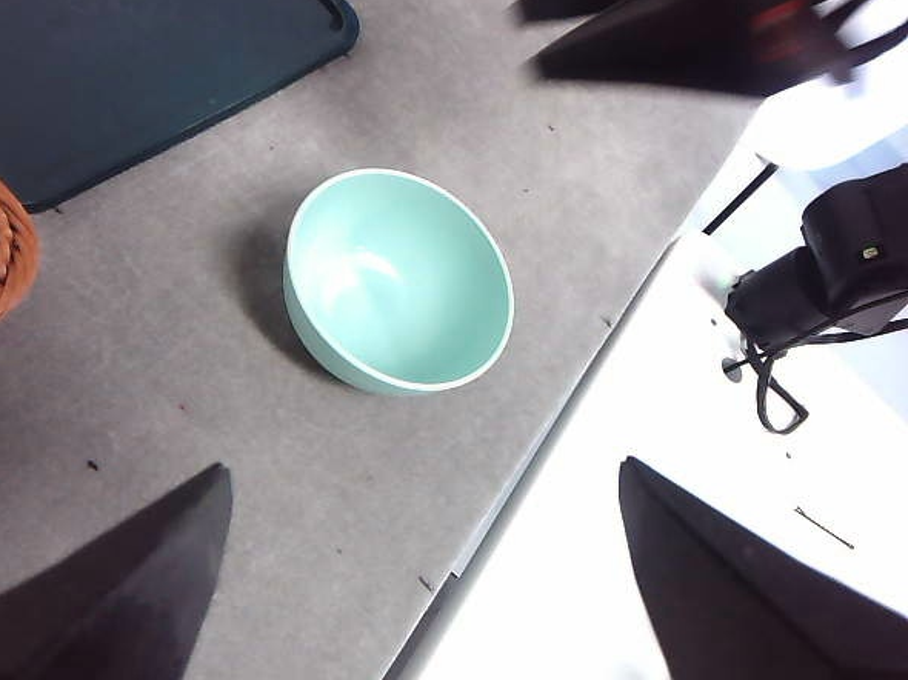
Question: Would the dark tray at (79, 57) be cut away before the middle if you cropped the photo bit by bit from its right side?
a: no
b: yes
Answer: a

Question: Which half of the photo, left or right, would you crop off to keep the dark tray at (79, 57)?
a: left
b: right
Answer: b

